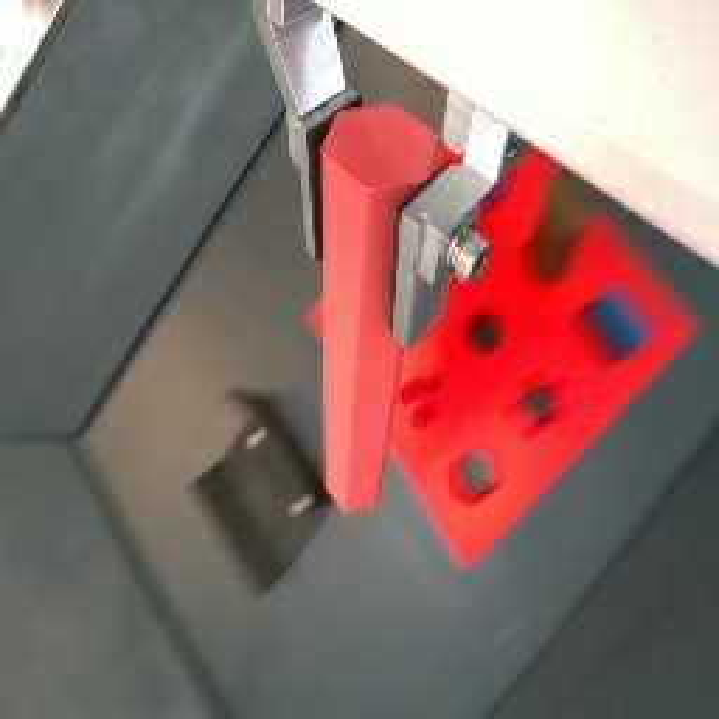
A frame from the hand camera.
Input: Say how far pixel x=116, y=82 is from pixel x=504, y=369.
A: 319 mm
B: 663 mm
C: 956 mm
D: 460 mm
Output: D
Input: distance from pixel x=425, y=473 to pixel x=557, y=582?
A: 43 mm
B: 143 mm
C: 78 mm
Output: B
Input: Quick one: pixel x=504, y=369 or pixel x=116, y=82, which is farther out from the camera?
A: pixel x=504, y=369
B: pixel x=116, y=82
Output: B
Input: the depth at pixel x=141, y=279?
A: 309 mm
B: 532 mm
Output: B
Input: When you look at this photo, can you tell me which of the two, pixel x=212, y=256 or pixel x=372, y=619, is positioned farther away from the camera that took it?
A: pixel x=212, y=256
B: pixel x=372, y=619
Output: A
